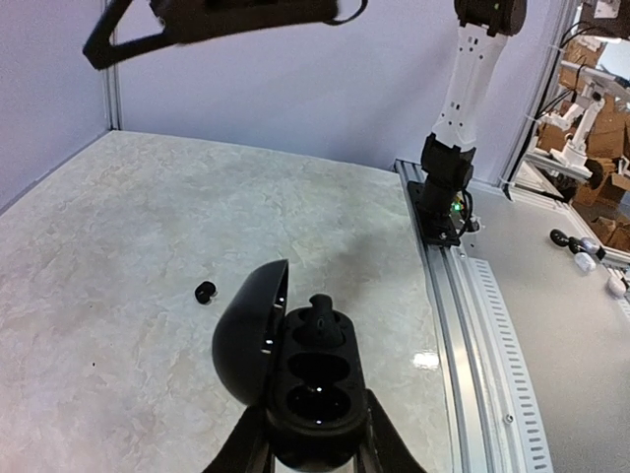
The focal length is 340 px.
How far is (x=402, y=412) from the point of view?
11.36 inches

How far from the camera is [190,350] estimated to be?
0.311 metres

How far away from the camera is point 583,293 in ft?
1.556

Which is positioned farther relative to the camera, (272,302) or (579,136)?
(579,136)

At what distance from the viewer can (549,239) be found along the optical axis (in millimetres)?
602

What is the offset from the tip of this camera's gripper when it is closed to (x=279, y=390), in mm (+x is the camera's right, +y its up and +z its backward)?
(-8, 17, 23)

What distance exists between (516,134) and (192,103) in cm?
78.1

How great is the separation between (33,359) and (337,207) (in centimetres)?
49.1

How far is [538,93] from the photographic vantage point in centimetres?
60.0

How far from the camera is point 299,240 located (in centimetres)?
47.9

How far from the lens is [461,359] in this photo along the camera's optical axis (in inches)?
13.61

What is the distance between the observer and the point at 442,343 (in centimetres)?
36.4

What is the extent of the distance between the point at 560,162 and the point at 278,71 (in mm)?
1114

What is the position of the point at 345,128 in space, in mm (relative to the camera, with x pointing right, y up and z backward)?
(74, 233, -734)

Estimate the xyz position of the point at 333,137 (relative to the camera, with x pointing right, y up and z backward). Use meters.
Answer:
(0.048, 0.216, -0.749)

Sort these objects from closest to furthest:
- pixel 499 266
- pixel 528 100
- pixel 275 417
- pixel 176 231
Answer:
pixel 275 417
pixel 176 231
pixel 499 266
pixel 528 100

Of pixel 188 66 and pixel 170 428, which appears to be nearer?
pixel 170 428

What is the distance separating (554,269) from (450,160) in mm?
306

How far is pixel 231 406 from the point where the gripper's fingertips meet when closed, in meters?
0.222

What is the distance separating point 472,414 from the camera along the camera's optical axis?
289 millimetres

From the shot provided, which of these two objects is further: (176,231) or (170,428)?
(176,231)

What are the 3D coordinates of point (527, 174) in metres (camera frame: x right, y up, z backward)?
(0.677, 0.178, -0.899)

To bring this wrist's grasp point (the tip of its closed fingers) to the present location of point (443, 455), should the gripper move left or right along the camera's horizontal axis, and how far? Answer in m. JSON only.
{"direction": "right", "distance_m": 0.124}

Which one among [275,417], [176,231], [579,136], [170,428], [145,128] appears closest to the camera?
[275,417]

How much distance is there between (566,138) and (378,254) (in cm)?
120.2

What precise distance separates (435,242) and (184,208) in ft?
1.325

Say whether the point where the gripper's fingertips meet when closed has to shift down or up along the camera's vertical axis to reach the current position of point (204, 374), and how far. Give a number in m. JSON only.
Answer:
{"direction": "down", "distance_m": 0.086}
